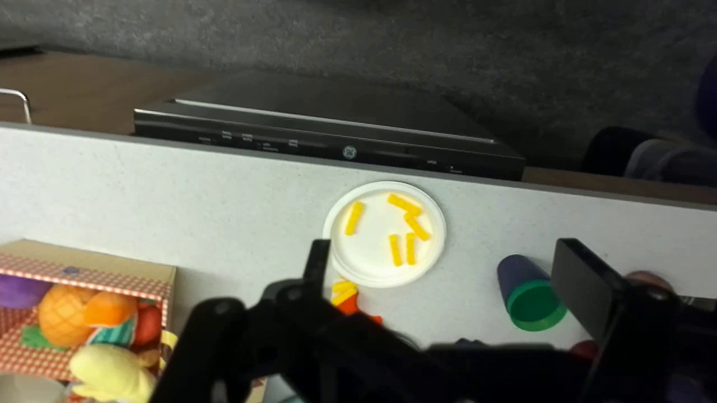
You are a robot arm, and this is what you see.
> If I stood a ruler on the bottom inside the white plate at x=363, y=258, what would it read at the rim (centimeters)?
1.0
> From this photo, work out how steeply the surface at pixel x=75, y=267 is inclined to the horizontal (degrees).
76
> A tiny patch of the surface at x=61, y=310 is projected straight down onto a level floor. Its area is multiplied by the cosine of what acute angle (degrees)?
30
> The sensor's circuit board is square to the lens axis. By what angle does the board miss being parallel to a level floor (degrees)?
24
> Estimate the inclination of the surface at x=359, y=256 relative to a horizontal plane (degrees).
4
